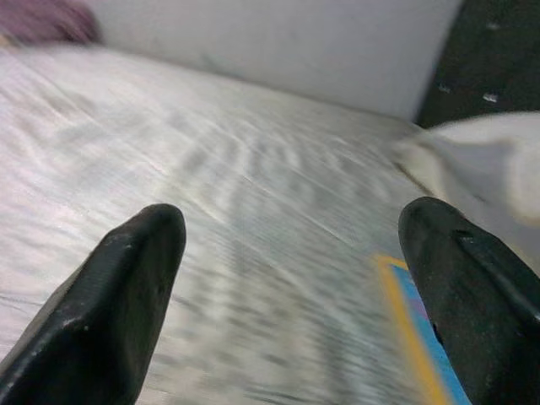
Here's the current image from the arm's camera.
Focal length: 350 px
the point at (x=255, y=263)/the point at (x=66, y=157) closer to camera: The point at (x=255, y=263).
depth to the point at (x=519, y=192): 332 mm.
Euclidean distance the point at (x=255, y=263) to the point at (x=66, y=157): 215 mm.
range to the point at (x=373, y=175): 504 mm.
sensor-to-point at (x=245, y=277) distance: 228 mm.
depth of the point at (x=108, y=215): 251 mm.
